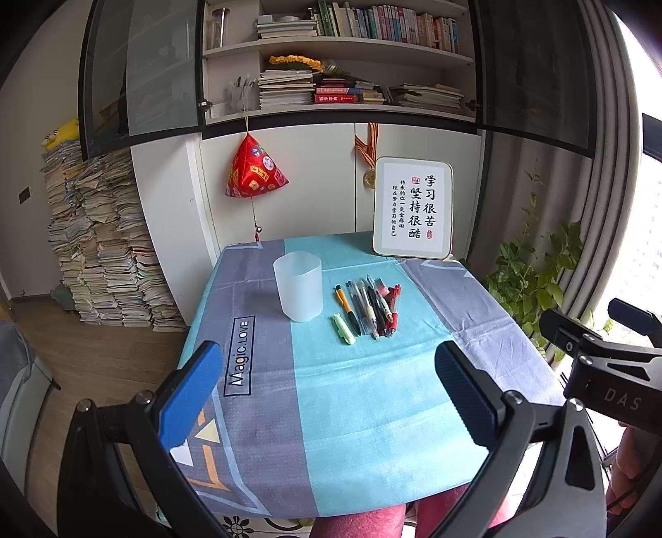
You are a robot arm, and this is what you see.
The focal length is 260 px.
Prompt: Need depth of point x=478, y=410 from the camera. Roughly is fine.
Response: 7 cm

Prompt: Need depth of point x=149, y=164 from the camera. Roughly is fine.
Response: 62 cm

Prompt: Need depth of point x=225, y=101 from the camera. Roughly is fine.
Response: 68 cm

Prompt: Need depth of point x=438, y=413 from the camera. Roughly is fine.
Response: 26 cm

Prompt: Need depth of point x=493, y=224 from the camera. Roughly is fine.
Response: 91 cm

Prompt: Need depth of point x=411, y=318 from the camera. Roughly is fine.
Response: 41 cm

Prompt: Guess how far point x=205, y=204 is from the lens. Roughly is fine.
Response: 79 cm

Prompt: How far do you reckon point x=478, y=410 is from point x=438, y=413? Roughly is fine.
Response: 25 cm

